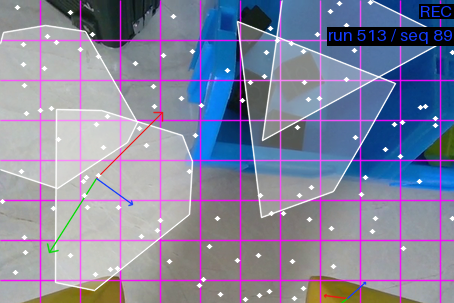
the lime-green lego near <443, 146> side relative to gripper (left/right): right
